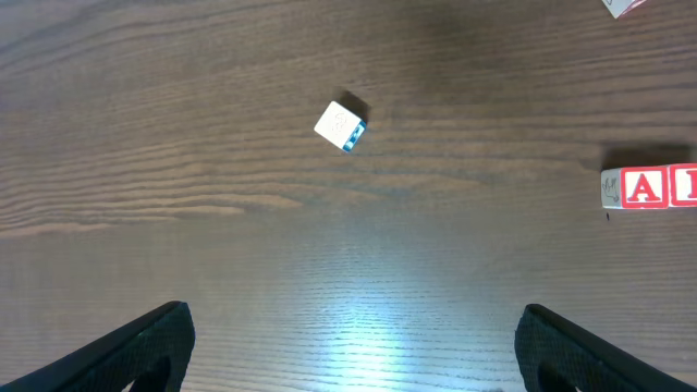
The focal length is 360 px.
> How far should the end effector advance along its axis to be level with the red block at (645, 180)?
0.158 m.
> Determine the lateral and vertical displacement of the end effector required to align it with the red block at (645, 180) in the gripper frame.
0.209 m to the right, then 0.026 m down.
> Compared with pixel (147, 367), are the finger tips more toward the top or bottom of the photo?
Top.
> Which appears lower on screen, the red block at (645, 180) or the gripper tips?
The gripper tips.
